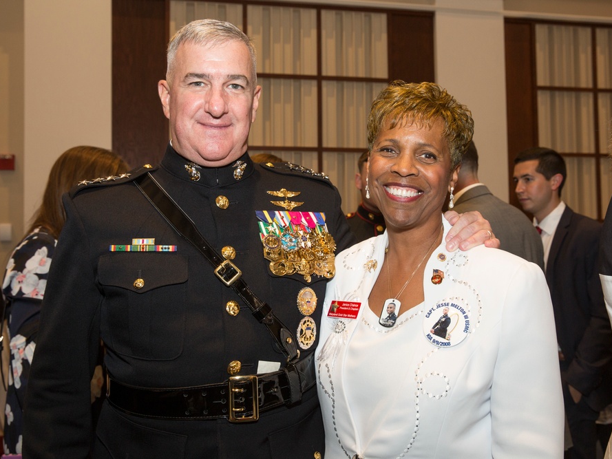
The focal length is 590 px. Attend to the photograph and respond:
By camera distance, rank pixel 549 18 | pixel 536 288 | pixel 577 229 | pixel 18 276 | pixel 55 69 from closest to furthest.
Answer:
pixel 536 288
pixel 18 276
pixel 577 229
pixel 55 69
pixel 549 18

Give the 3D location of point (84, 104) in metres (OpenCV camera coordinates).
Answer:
(-1.85, -1.04, 4.94)

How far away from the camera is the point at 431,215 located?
1619 mm

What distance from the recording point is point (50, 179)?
2.58m

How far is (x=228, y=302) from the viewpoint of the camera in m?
1.52

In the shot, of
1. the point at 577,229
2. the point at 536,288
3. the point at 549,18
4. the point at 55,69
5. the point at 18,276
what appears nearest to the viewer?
the point at 536,288

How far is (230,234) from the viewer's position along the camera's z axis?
5.23ft

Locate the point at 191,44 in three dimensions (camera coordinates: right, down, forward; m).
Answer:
(-0.31, -0.49, 1.57)

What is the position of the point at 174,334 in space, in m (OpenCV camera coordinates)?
(-0.33, 0.26, 1.48)

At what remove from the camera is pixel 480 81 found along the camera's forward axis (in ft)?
18.6

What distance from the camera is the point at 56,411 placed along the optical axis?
1540mm

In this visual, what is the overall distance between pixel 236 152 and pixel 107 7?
13.2 ft

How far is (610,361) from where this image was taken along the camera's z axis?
3131 mm

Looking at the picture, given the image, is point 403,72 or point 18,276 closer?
point 18,276

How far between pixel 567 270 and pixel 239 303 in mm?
2448

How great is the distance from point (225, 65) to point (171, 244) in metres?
0.49

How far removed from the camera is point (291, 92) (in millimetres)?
5537

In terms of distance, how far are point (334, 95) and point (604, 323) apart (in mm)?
3359

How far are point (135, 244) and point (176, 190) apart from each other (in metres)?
0.20

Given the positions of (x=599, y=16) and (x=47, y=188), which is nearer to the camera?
(x=47, y=188)

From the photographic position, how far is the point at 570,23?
6052 mm

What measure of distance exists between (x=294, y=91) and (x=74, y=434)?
4.42m

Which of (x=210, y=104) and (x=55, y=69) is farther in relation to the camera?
(x=55, y=69)
